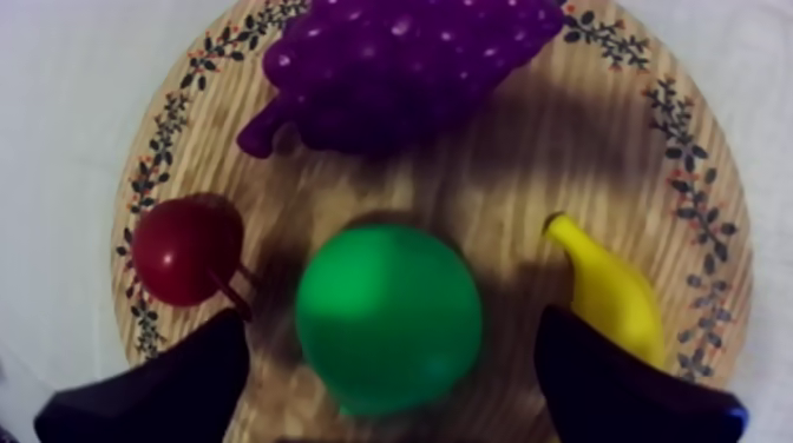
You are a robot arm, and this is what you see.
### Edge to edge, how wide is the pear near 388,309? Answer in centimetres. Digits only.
6.1

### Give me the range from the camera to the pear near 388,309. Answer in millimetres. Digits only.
134

